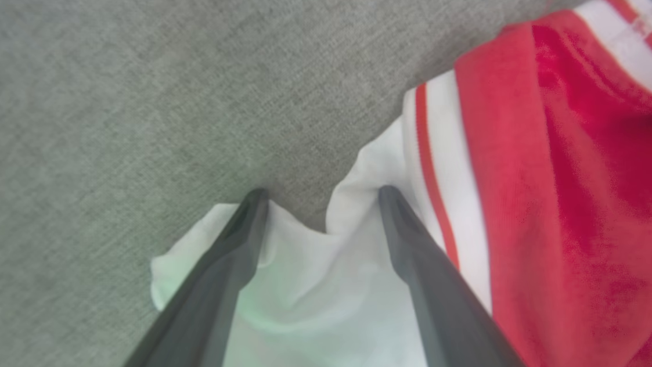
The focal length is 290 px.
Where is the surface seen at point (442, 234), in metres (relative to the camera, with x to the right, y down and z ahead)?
(0.039, 0.017, 0.094)

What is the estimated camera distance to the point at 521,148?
8.5 cm

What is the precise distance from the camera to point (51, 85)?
0.269 ft

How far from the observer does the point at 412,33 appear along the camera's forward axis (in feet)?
0.28

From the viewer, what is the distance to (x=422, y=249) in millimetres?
74

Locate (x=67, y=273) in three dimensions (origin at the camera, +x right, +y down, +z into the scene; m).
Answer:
(-0.085, 0.030, 0.094)

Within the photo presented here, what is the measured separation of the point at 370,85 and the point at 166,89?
61mm

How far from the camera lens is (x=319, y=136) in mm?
90

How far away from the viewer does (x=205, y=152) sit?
89mm

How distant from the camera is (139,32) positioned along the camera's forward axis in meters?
0.08

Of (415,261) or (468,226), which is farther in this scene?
(468,226)

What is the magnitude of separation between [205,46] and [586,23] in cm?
11.4

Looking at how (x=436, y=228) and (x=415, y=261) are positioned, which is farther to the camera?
(x=436, y=228)

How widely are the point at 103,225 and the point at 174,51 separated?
0.192 ft

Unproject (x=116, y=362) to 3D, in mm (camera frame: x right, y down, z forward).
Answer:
(-75, 64, 103)

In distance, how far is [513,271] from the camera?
9.5 centimetres

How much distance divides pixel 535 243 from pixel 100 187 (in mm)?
140

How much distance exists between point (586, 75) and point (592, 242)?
60 millimetres

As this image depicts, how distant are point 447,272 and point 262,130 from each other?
65mm

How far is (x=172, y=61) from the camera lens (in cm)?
8.2
